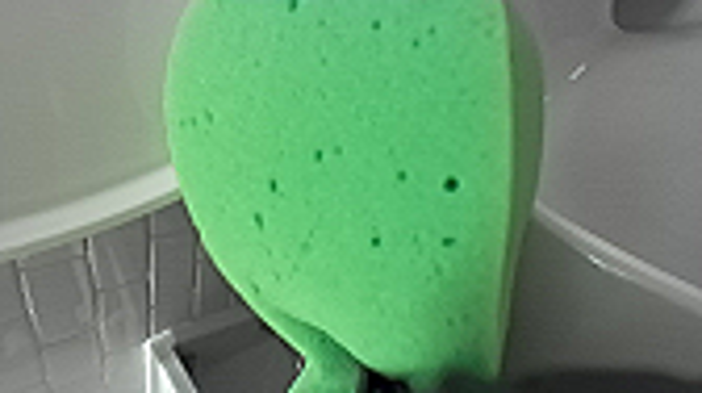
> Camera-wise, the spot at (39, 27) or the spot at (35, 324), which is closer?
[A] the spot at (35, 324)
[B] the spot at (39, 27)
B
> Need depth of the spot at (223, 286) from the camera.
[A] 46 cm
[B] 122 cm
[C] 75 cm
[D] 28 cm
C
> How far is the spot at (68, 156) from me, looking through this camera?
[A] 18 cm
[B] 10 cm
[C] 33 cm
A
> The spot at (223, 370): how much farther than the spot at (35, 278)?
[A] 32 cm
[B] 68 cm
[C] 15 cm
A
